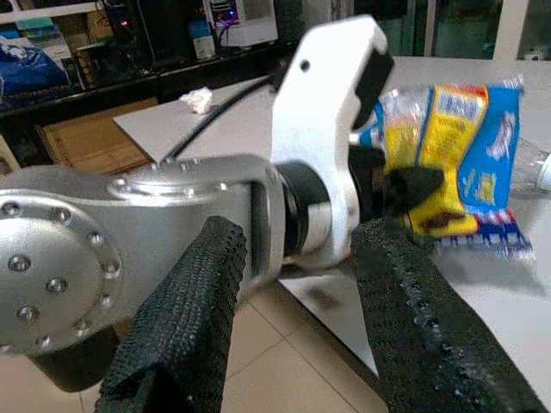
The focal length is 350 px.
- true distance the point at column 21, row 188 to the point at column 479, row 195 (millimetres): 230
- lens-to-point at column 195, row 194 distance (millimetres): 130
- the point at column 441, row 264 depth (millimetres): 223
